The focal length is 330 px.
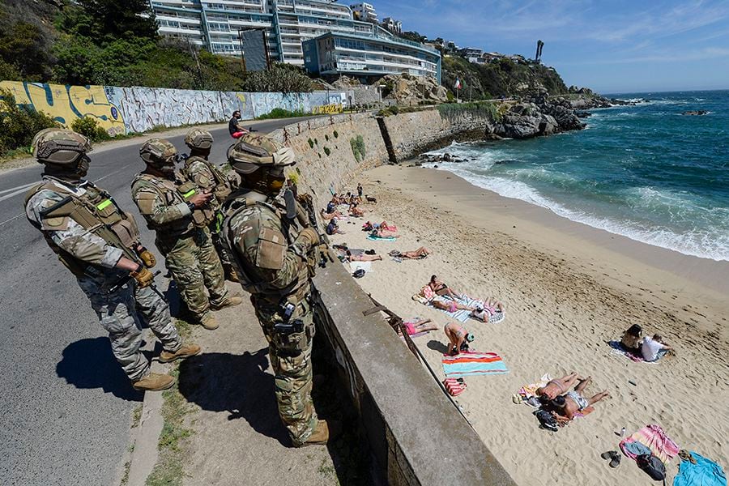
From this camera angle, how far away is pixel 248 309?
4871 millimetres

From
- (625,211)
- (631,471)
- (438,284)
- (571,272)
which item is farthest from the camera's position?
(625,211)

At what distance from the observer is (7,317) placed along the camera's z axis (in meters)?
4.30

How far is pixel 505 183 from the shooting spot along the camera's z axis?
21.9m

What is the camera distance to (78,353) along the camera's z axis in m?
3.80

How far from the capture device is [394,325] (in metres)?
3.34

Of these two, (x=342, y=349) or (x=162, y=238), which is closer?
(x=342, y=349)

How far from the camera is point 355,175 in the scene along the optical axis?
22.8m

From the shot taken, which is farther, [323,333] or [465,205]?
[465,205]

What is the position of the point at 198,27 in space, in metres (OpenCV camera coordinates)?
(-31.33, -40.68, 62.28)

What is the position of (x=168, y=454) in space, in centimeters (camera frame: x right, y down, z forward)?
(-162, 175, 273)

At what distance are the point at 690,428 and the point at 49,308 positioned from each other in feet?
33.4

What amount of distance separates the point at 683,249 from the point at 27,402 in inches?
693

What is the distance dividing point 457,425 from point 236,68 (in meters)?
60.0

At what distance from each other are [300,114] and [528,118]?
30659mm

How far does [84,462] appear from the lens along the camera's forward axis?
2654 millimetres

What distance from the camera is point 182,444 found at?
282cm

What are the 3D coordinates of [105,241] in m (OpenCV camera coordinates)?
(-2.39, -0.01, 3.04)

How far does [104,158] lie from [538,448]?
18.0 metres

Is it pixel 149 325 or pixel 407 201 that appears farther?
pixel 407 201

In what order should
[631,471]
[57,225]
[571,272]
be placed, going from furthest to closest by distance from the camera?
1. [571,272]
2. [631,471]
3. [57,225]

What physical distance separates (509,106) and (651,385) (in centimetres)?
5211

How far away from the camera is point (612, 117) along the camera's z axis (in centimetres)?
7012
